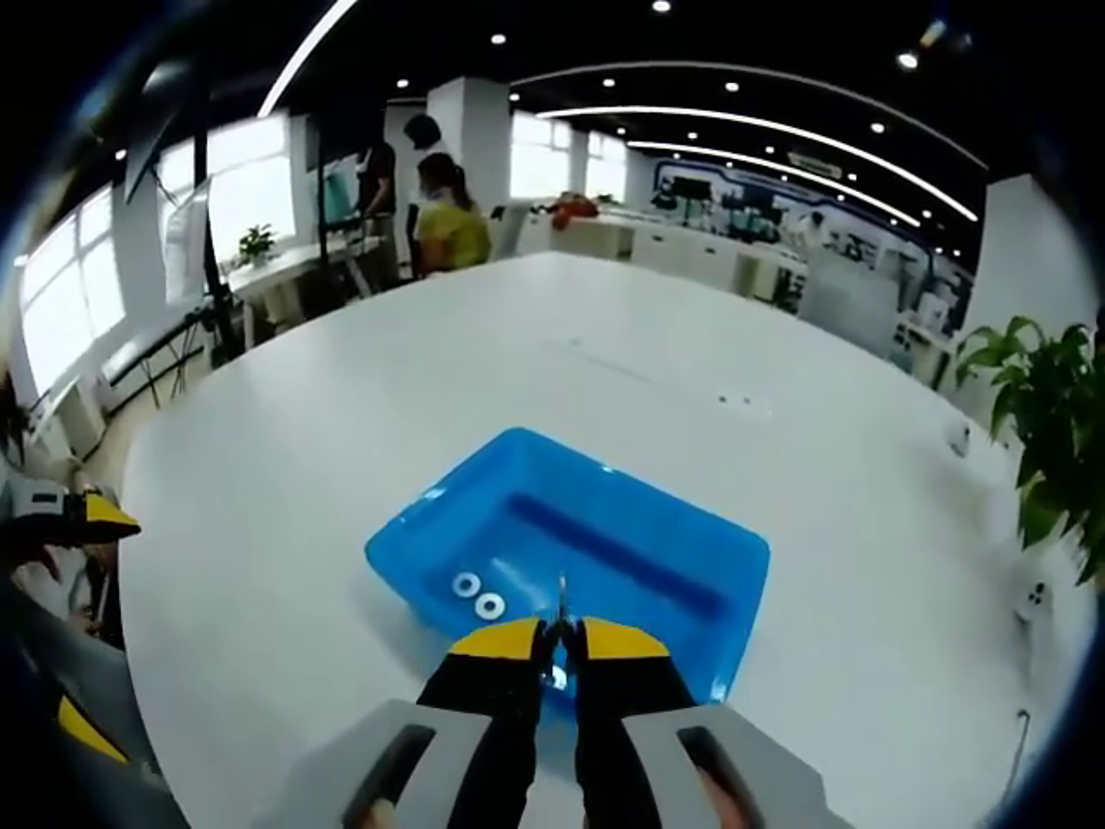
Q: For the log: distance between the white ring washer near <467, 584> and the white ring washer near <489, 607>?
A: 0.8 in
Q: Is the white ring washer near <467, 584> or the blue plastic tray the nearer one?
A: the white ring washer
